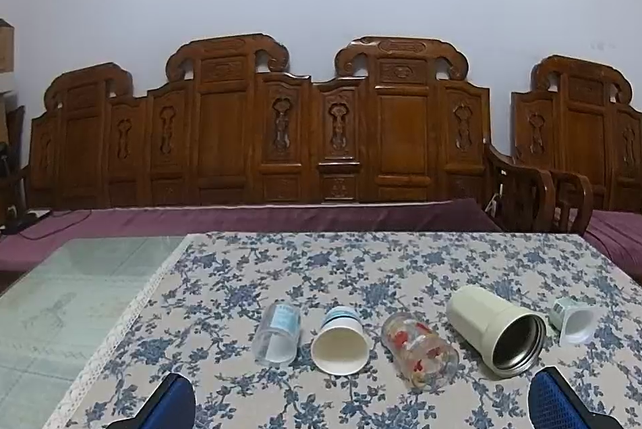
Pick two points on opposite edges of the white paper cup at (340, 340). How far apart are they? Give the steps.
True size ≈ 6.8 cm
Edge pixels: (319, 331), (369, 354)
Apparent size = √((369 - 319)² + (354 - 331)²) = 55 px
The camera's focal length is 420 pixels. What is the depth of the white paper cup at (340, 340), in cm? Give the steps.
Distance from the camera = focal length × true size / apparent size = 420 × 6.8 / 55 = 51.9 cm
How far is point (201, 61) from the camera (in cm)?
145.5
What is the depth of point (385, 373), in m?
0.517
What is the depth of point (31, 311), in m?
0.603
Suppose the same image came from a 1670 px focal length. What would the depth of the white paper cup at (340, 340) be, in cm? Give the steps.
Distance from the camera = focal length × true size / apparent size = 1670 × 6.8 / 55 = 206.5 cm
